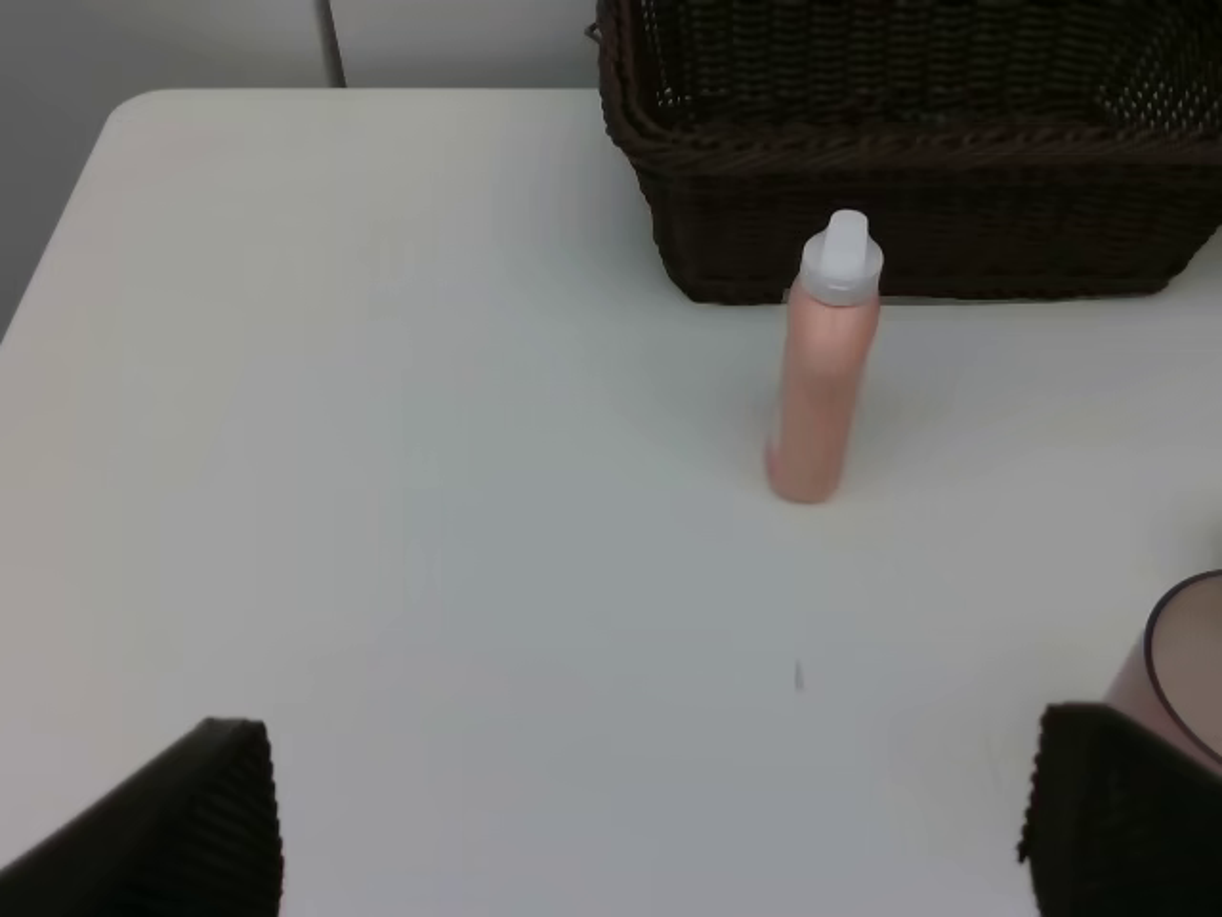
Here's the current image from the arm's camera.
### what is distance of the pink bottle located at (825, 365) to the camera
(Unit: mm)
I'd estimate 408 millimeters.

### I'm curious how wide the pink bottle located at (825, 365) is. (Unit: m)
I'd estimate 0.028 meters.

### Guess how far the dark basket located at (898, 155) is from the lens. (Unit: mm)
About 459 millimeters.

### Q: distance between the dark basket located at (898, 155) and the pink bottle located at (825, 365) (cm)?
Straight line: 10.8 centimeters.

